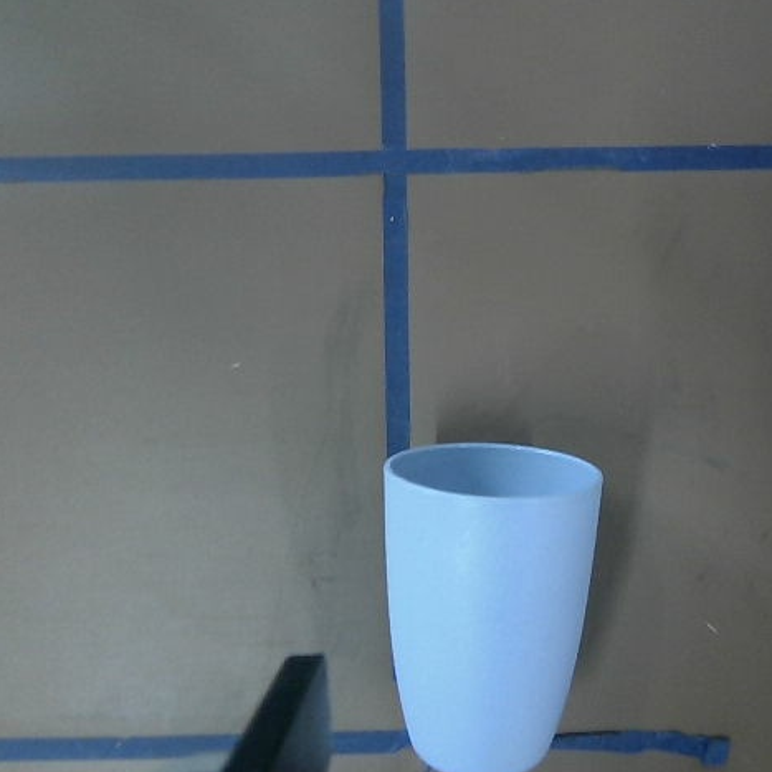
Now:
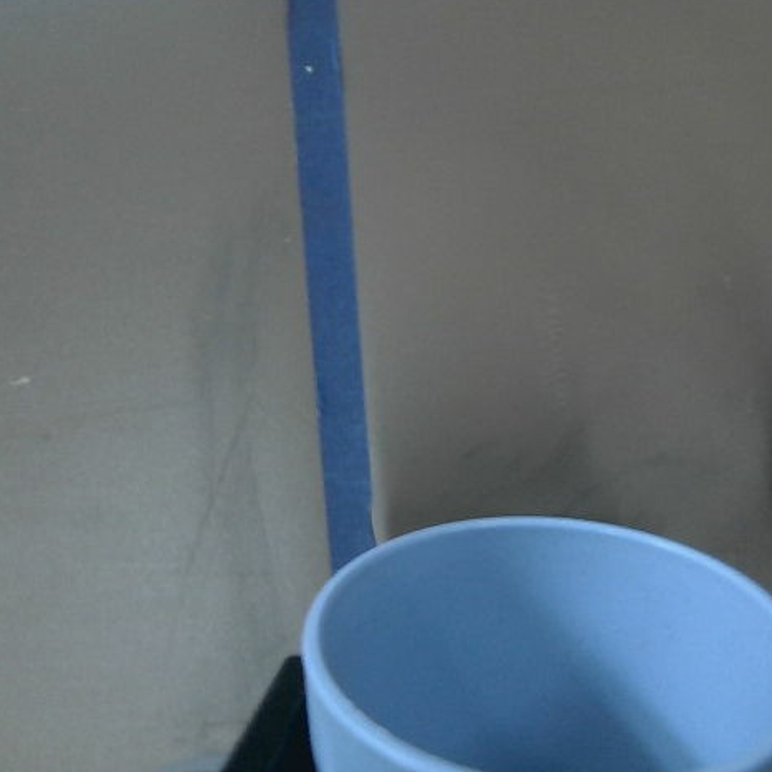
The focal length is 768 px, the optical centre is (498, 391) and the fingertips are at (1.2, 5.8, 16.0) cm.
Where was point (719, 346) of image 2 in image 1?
[587, 359]
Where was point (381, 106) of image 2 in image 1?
[425, 237]
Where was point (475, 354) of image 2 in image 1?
[466, 360]
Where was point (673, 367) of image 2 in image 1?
[564, 369]
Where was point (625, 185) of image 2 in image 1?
[543, 280]
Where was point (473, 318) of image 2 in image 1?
[466, 342]
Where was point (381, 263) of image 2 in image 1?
[421, 313]
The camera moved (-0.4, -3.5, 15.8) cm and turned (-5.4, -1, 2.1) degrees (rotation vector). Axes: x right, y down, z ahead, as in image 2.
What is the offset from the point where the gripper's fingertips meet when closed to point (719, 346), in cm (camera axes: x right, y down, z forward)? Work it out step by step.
Same point in image 1: (587, 359)
Lens distortion: small
Corrected for the turn = (587, 359) rotated by (5.4, 1, -2.1) degrees = (599, 282)
Disparity in x = 599 - 719 = -120 px
Pixels from centre = 599 - 498 = 101 px
Depth = (focal length × move right - pixels from centre × move ahead) / disparity = (768 × (-0.4) - 101 × 15.8) / (-120) = (-307.2 - 1595.8) / (-120) = -1903 / (-120) = 15.9 cm
Right of the camera = (x - centre x) × depth / focal length = (719 - 498) × 15.9 / 768 = 4.6 cm
Down from the camera = (y - centre y) × depth / focal length = (346 - 391) × 15.9 / 768 = -0.9 cm
From the fingertips = (right, down, depth) - fingertips = (4.6, -0.9, 15.9) - (1.2, 5.8, 16.0) = (3.4, -6.7, -0.1) cm
Would closing now pinch that exact spot? no
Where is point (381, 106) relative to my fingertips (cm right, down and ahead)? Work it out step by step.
Same point in image 1: (425, 237)
Lens distortion: small
Corrected for the turn = (425, 237) rotated by (5.4, 1, -2.1) degrees = (430, 163)
Disparity in y = 163 - 106 = 57 px
Pixels from centre = 163 - 391 = -228 px
Depth = (focal length × move down - pixels from centre × move ahead) / disparity = (768 × (-3.5) - (-228) × 15.8) / 57 = (-2688 - (-3602.4)) / 57 = 914.4 / 57 = 16.0 cm
Right of the camera = (x - centre x) × depth / focal length = (381 - 498) × 16.0 / 768 = -2.4 cm
Down from the camera = (y - centre y) × depth / focal length = (106 - 391) × 16.0 / 768 = -5.9 cm
From the fingertips = (right, down, depth) - fingertips = (-2.4, -5.9, 16.0) - (1.2, 5.8, 16.0) = (-3.6, -11.7, 0.0) cm
Would closing now pinch that exact spot? no
